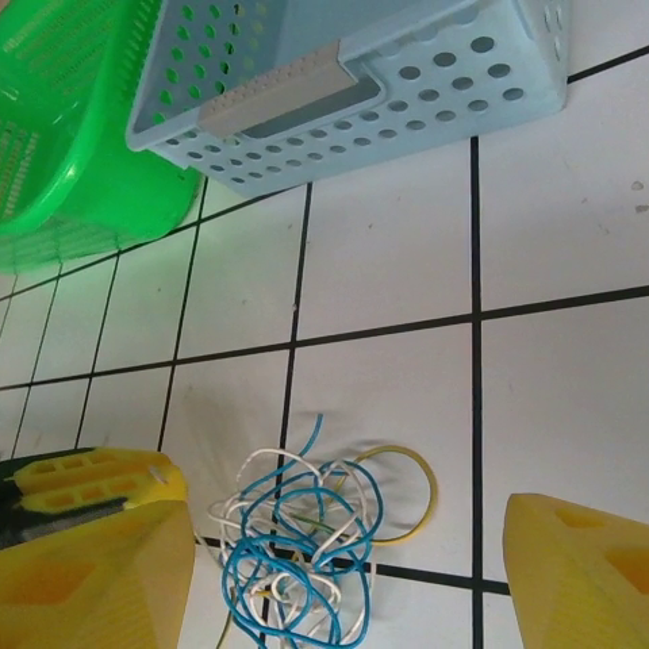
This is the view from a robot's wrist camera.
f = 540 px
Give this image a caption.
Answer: Yellow gripper fingers near tangled wires on a tiled floor, with two baskets beyond.
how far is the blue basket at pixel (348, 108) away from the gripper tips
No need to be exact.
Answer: 19 centimeters
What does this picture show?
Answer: A tangle of blue, white and yellow wires lies on a white tiled floor between yellow gripper fingers, with a green basket and a pale blue basket behind it.
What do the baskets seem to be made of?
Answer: Plastic
